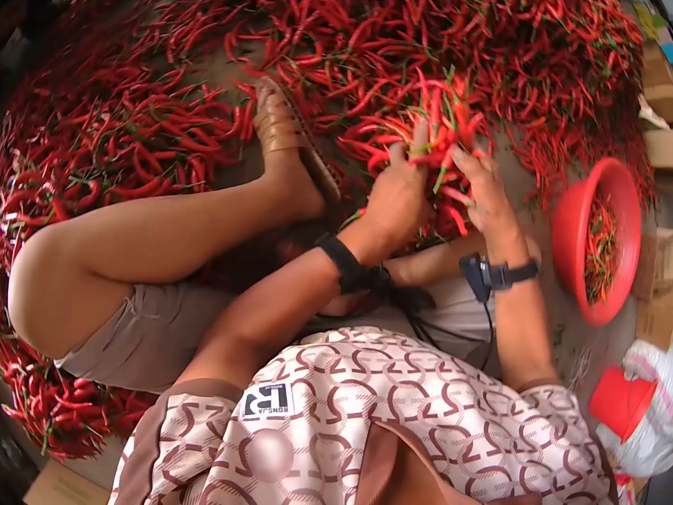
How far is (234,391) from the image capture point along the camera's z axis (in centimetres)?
19.7

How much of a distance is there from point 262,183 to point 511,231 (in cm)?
32.9

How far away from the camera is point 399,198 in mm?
325

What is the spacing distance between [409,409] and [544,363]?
21.9cm

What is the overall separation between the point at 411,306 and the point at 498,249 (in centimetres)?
16.7

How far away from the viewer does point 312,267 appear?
0.991 feet

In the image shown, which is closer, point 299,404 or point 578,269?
point 299,404

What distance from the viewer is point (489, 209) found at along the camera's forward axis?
1.005 ft

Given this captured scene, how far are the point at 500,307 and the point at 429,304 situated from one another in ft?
0.40

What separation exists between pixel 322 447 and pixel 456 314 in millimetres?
348

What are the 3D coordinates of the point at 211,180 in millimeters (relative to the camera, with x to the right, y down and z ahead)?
(-205, -118, 436)

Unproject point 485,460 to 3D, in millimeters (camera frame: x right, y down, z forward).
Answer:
(101, 140, 140)

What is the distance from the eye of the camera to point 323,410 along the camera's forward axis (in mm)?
183

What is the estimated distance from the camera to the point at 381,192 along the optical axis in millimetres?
349

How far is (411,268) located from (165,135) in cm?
45.9

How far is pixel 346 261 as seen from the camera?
0.31 metres

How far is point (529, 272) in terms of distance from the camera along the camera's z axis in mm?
313

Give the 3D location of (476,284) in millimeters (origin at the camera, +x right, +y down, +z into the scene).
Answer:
(199, 44, 376)

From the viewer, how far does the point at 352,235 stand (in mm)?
327
